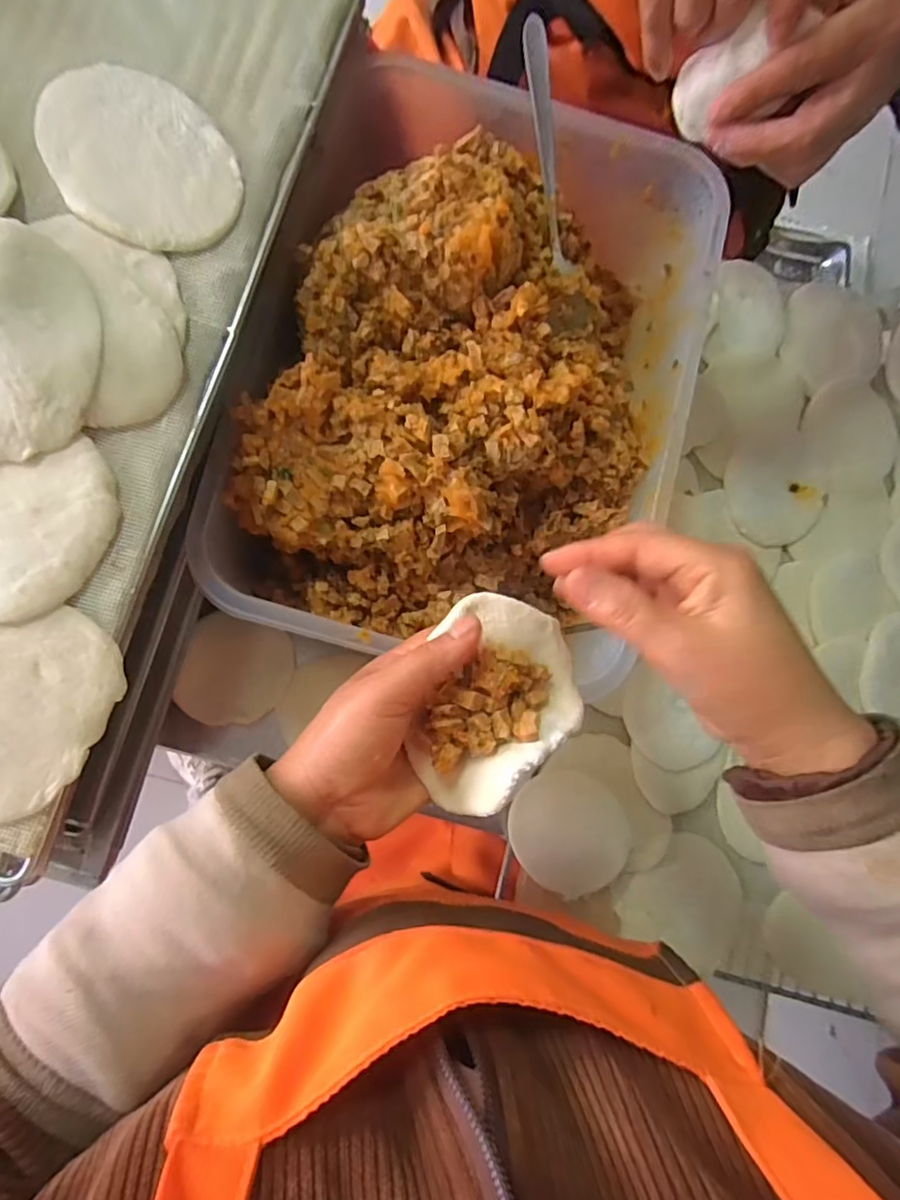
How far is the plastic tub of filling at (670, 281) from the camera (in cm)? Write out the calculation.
Edges: (522, 89), (377, 654)
Physical span ≈ 39.2 cm
Span in pixels = √((522 - 377)² + (654 - 89)²) = 583 px
Focal length ≈ 590 px
Depth = focal length × physical span / span in pixels = 590 × 39.2 / 583 = 39.7 cm
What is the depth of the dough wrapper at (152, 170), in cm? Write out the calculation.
Edges: (41, 158), (237, 158)
Physical span ≈ 10.6 cm
Span in pixels = 237 - 41 = 196 px
Depth = focal length × physical span / span in pixels = 590 × 10.6 / 196 = 31.9 cm
